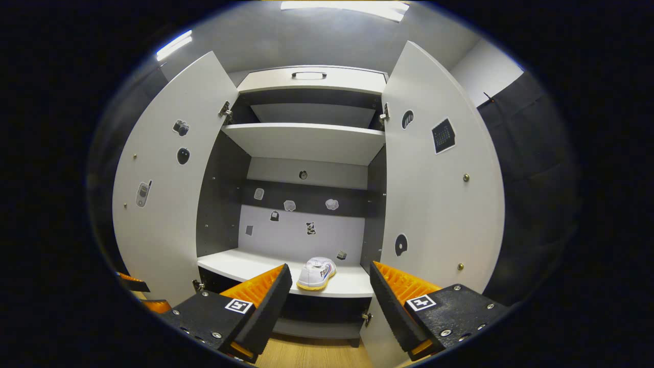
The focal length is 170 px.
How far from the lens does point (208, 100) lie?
0.273 metres

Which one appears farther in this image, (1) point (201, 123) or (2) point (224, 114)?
(2) point (224, 114)

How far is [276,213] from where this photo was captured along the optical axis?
23.41 inches

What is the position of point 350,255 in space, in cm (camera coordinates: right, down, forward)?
(8.4, 29.4, 57.1)

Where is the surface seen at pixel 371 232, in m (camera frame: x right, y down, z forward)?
(0.138, 0.161, 0.486)

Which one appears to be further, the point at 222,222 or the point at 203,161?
the point at 222,222

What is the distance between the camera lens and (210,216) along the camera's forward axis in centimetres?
38.7

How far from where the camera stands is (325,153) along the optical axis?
54.5cm

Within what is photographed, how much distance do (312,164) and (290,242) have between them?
0.350 metres

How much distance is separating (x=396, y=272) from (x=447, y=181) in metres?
0.124

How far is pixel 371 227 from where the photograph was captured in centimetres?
49.7

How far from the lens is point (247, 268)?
1.232ft

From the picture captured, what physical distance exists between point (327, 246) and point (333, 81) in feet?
2.100

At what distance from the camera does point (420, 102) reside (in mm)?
195

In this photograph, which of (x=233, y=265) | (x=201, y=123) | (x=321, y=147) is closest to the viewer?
(x=201, y=123)

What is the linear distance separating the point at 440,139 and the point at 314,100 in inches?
17.34

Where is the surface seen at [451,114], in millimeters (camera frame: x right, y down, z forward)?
(144, -98, 131)

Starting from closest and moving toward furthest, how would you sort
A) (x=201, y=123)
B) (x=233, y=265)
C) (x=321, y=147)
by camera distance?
(x=201, y=123) < (x=233, y=265) < (x=321, y=147)

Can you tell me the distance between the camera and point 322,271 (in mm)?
321

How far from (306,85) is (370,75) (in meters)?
0.227

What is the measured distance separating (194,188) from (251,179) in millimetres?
307

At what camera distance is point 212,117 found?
318 mm

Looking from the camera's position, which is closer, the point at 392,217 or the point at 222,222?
the point at 392,217
